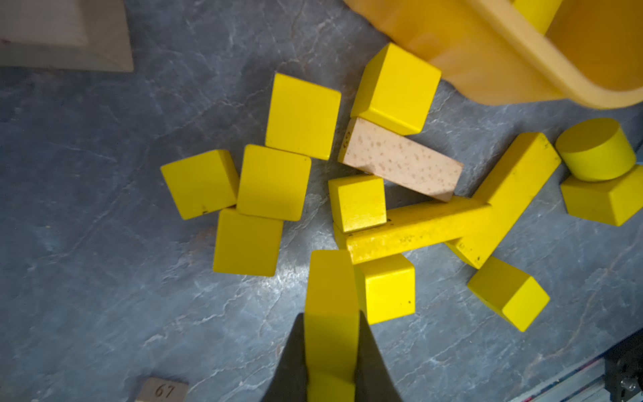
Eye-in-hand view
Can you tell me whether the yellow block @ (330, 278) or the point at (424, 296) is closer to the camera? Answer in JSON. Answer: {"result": "yellow block @ (330, 278)"}
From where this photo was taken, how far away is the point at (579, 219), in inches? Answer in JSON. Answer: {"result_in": 7.5}
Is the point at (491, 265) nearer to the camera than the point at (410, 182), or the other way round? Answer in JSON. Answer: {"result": "point at (410, 182)"}
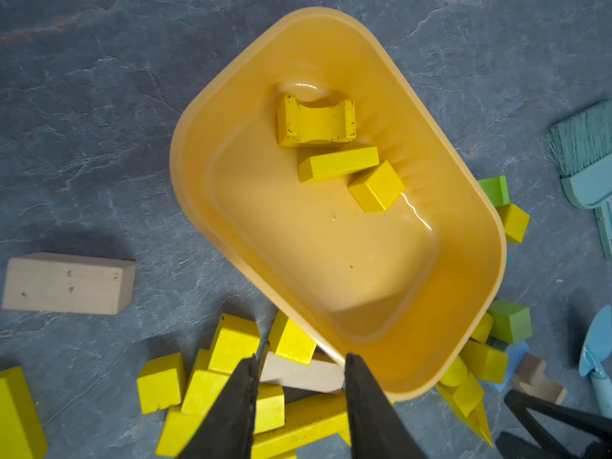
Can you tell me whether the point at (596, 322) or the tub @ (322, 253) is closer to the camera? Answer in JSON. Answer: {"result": "tub @ (322, 253)"}
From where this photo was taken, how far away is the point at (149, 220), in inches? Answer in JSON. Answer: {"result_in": 7.5}
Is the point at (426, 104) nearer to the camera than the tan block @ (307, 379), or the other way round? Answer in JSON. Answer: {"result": "tan block @ (307, 379)"}
